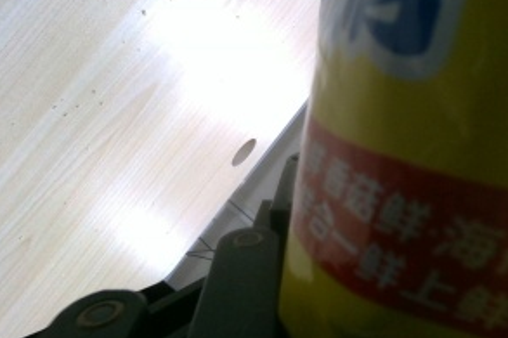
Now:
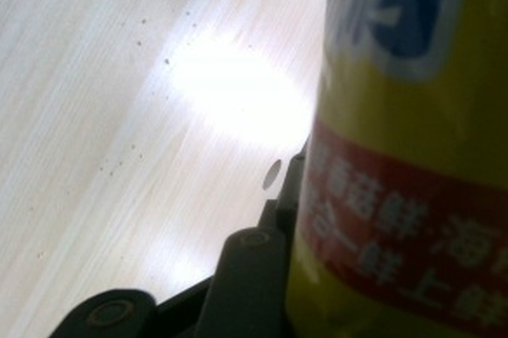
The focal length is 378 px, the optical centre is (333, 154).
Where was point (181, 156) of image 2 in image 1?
[146, 113]
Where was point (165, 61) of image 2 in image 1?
[142, 11]
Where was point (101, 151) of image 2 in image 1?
[57, 89]
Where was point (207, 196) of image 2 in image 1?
[169, 159]
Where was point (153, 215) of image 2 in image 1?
[107, 166]
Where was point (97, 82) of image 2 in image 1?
[62, 16]
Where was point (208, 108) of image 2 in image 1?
[184, 70]
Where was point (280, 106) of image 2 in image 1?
[262, 84]
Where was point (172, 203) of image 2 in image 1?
[130, 158]
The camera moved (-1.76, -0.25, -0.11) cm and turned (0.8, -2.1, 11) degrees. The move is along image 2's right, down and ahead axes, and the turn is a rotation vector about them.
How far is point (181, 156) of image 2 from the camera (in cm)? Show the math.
Same point in image 1: (146, 113)
Lens distortion: small
With the camera's turn undone = (146, 113) rotated by (-0.8, 2.1, -11) degrees = (159, 153)
Shift in x = 159 - 181 = -22 px
Pixels from centre = 159 - 333 = -174 px
Depth = (focal length * move right - pixels from centre * move ahead) / shift = (378 * (-1.76) - (-174) * (-0.11)) / (-22) = (-665.28 - 19.14) / (-22) = -684.42 / (-22) = 31.1 cm
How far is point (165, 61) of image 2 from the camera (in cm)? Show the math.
Same point in image 1: (142, 11)
Lens distortion: small
With the camera's turn undone = (142, 11) rotated by (-0.8, 2.1, -11) degrees = (137, 56)
Shift in x = 137 - 165 = -28 px
Pixels from centre = 137 - 333 = -196 px
Depth = (focal length * move right - pixels from centre * move ahead) / shift = (378 * (-1.76) - (-196) * (-0.11)) / (-28) = (-665.28 - 21.56) / (-28) = -686.84 / (-28) = 24.5 cm
